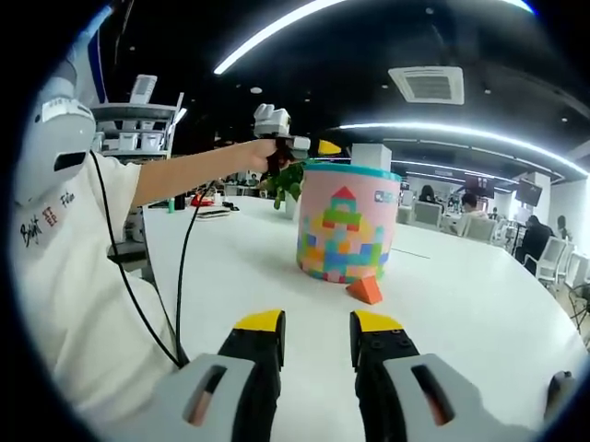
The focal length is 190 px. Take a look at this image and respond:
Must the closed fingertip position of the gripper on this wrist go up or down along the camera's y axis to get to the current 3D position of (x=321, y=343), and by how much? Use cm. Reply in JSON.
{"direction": "down", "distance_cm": 7.5}

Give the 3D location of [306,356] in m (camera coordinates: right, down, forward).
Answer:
(-0.003, 0.132, 0.160)

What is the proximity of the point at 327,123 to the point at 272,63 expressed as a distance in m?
2.427

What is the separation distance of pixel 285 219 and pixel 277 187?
6.06 inches

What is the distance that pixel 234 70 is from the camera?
213.5 cm

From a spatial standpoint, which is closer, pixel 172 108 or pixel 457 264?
pixel 457 264

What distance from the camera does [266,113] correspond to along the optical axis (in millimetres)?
354

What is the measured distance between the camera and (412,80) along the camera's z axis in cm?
167.7

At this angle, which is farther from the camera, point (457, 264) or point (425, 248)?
point (425, 248)

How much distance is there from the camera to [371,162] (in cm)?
481.7

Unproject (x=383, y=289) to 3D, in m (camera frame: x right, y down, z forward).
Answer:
(0.132, 0.117, 0.313)

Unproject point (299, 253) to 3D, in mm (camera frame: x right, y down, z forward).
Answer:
(-21, 59, 385)

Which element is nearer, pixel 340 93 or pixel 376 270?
pixel 376 270

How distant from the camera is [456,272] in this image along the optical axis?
0.387 m

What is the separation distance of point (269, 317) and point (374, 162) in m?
5.278

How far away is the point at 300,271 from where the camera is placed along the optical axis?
14.48 inches

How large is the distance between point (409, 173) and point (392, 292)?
231.11 inches

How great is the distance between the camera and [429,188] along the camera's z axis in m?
2.453

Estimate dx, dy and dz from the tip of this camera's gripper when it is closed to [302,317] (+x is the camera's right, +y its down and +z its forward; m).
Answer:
(-0.020, 0.064, 0.100)

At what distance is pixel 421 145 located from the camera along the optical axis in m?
4.494

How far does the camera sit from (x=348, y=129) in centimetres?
447.5

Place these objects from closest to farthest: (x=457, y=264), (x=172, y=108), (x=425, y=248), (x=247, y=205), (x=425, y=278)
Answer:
1. (x=425, y=278)
2. (x=457, y=264)
3. (x=425, y=248)
4. (x=247, y=205)
5. (x=172, y=108)

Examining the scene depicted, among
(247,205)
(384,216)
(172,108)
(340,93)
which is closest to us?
(384,216)

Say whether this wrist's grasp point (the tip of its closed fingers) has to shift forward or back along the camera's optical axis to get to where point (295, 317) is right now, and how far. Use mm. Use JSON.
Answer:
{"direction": "forward", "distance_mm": 98}

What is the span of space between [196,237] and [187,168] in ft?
0.836

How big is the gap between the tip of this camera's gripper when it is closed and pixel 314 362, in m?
0.083

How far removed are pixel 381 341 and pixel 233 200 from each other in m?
1.630
